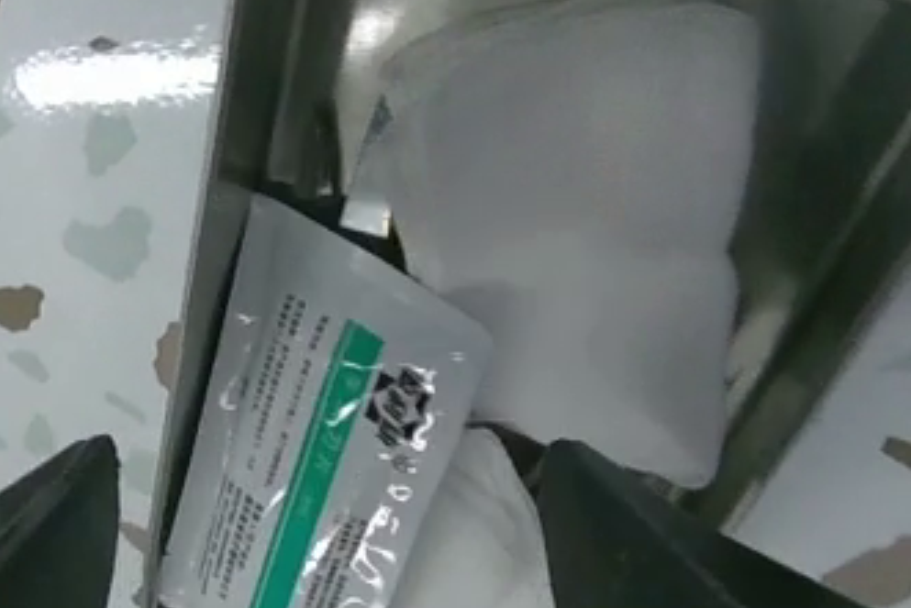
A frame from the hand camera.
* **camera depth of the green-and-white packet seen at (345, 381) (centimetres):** 18
